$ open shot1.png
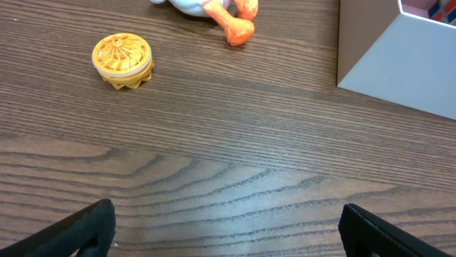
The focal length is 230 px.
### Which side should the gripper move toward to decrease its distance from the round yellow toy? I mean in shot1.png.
left

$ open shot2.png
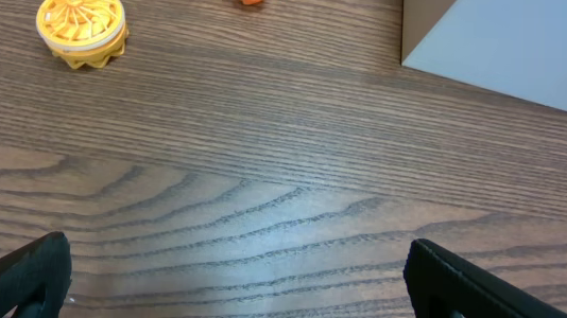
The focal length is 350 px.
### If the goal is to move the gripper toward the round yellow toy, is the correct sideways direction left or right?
left

